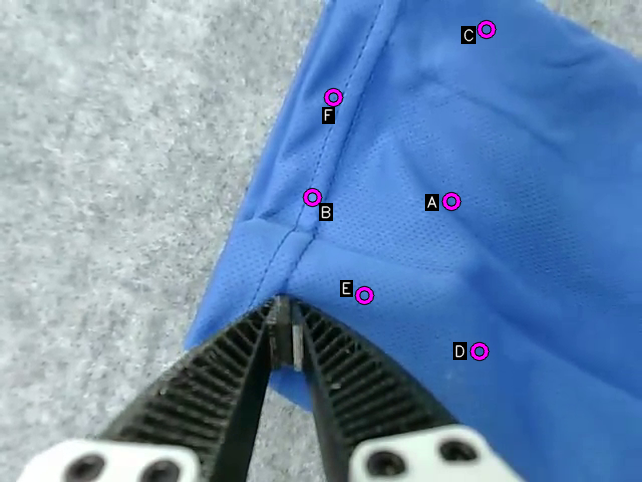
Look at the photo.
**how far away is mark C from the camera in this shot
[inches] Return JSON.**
{"value_in": 5.1}

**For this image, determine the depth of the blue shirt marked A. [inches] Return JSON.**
{"value_in": 5.3}

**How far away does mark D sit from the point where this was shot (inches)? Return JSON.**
{"value_in": 5.3}

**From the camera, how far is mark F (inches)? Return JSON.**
{"value_in": 5.2}

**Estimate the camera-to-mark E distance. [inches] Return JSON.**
{"value_in": 5.1}

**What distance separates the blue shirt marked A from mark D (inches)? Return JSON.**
{"value_in": 1.8}

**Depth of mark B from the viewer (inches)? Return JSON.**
{"value_in": 5.2}

